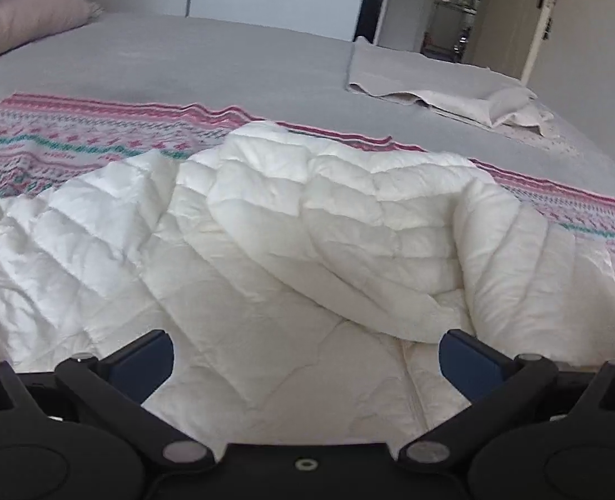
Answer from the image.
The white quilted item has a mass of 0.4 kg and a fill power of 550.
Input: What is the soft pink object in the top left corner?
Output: It looks like a pillow.
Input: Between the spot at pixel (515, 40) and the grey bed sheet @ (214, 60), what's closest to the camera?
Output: the grey bed sheet @ (214, 60)
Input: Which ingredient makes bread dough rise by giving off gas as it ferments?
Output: Yeast
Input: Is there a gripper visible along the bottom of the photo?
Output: Yes, a gripper is visible there.
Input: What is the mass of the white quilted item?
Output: 0.4 kg
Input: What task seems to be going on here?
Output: The gripper seems to be about to handle or fold the white quilted item on the bed.
